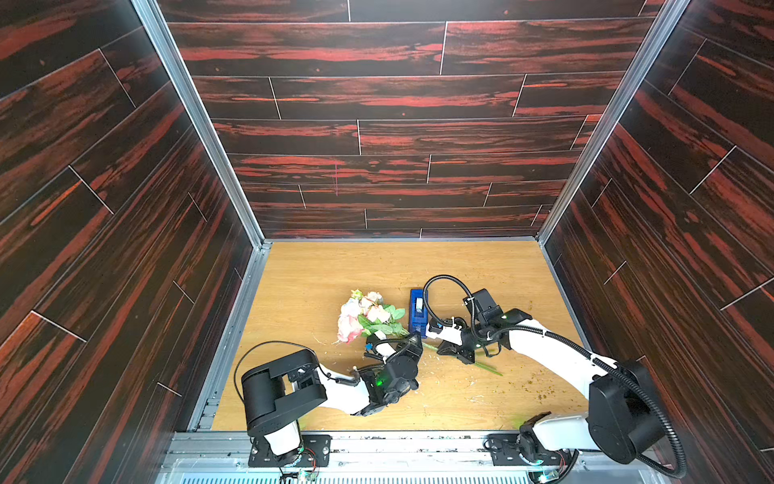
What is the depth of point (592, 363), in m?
0.473
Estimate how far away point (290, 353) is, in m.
0.497
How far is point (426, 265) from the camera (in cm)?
114.1
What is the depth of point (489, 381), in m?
0.866
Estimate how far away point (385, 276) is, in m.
1.108
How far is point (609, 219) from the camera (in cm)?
87.5
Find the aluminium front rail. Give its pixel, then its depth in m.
(427, 459), 0.744 m
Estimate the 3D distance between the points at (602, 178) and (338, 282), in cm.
92.2
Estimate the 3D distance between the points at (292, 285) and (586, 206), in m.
1.048
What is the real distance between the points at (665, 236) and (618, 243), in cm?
14.7
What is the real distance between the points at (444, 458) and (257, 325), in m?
0.685
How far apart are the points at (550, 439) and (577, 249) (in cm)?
67.3
